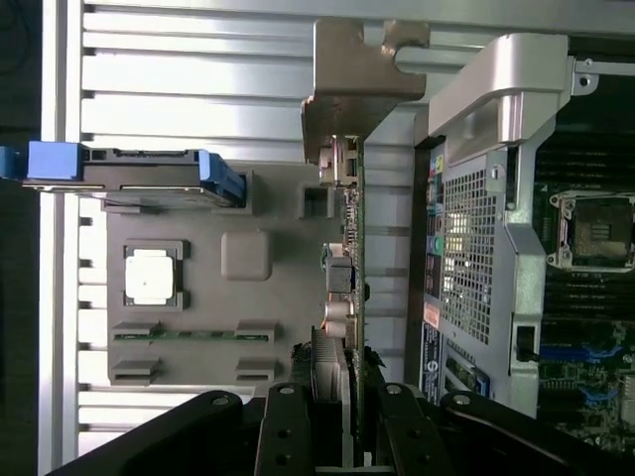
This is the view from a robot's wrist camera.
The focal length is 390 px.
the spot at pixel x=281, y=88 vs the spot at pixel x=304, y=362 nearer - The spot at pixel x=304, y=362.
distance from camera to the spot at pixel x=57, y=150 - 0.206m.
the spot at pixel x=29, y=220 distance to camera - 1.232m.
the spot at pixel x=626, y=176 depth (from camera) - 0.361m.
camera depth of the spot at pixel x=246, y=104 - 0.369m.
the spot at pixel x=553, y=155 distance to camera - 0.359m.
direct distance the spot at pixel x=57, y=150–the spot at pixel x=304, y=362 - 0.178m.
